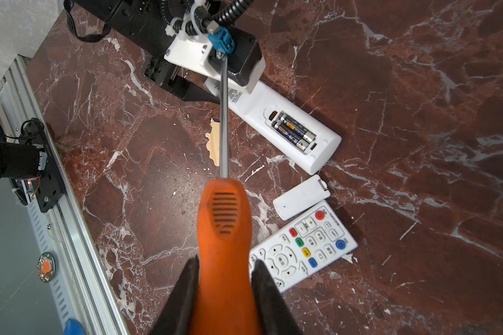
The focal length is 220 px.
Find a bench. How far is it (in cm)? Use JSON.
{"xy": [420, 86], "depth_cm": 21.5}
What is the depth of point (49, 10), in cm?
53.9
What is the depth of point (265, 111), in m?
0.25
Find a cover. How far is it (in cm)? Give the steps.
Position in the image: (300, 198)
Edges: (276, 212), (325, 183)
Size in the image = √((325 − 276)² + (212 − 183)²) = 57 px
Actual size ≈ 6.2 cm
Depth = focal length × actual size ÷ size in the image = 220 × 6.2 ÷ 57 = 23.9 cm
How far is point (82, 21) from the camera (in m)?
0.47
